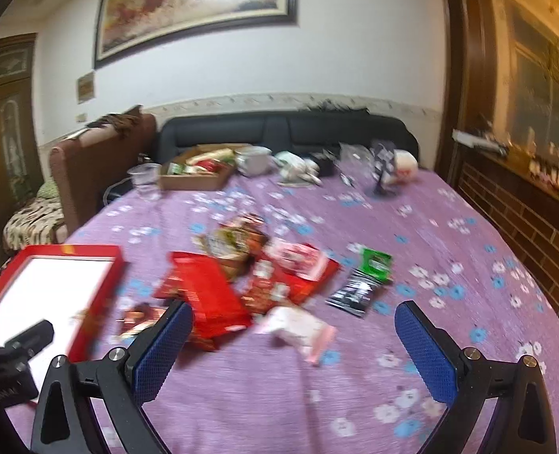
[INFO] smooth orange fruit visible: false
[INFO] proximity winner the spot at pixel 394,170 vs the spot at pixel 300,337: the spot at pixel 300,337
[INFO] Euclidean distance the spot at pixel 358,85 to the spot at pixel 227,105: 38 in
